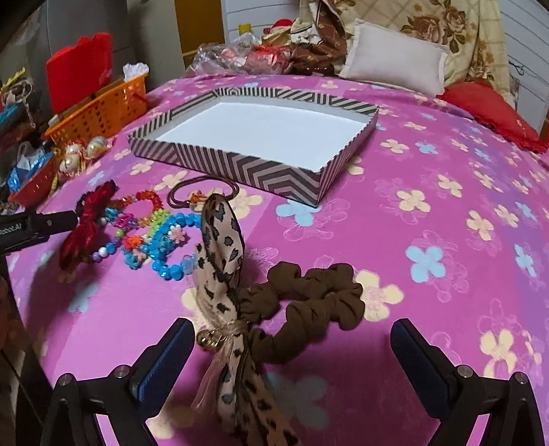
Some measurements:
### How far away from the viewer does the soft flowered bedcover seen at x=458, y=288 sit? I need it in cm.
approximately 13.5 centimeters

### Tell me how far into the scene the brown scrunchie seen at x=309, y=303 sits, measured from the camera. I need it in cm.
approximately 12.2 centimeters

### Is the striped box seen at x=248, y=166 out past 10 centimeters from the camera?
yes

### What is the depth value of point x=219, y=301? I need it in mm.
approximately 123 millimeters

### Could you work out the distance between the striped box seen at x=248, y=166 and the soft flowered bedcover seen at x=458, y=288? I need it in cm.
approximately 20.6 centimeters

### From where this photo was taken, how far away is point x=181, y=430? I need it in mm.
approximately 88 millimeters

